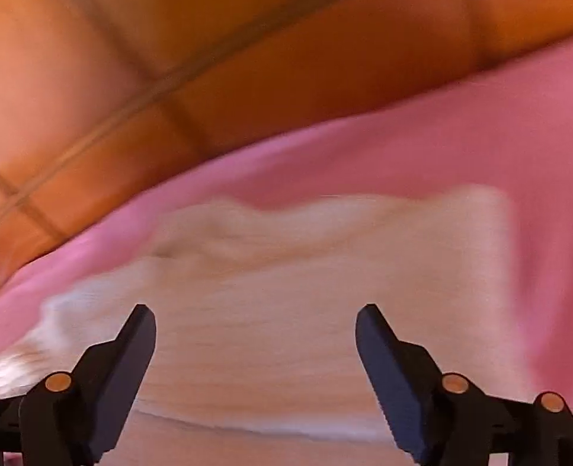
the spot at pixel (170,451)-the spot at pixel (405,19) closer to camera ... the spot at pixel (170,451)
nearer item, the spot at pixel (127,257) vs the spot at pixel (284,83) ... the spot at pixel (284,83)
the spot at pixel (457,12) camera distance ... 31.0 cm
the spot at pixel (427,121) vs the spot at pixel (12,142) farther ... the spot at pixel (12,142)
